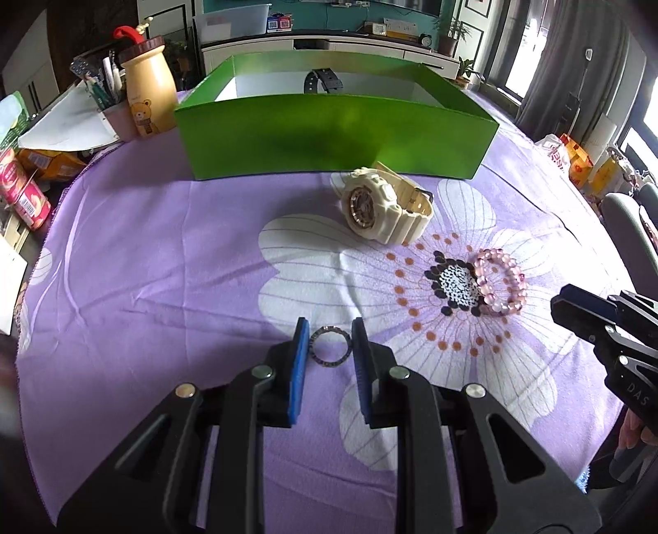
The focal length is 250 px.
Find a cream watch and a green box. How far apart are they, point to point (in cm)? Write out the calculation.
Cream watch: pixel (387, 208), depth ~ 14.5 cm
Green box: pixel (250, 119), depth ~ 15.8 cm
Gap across the image ~ 11.7 cm
Depth gap = 15.8 - 14.5 = 1.3 cm
Straight-line distance = sqrt(gap across the image**2 + depth gap**2) = sqrt(11.7**2 + 1.3**2) = 11.8 cm
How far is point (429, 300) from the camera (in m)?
0.15
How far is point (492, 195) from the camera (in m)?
0.22
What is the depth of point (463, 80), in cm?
173.7
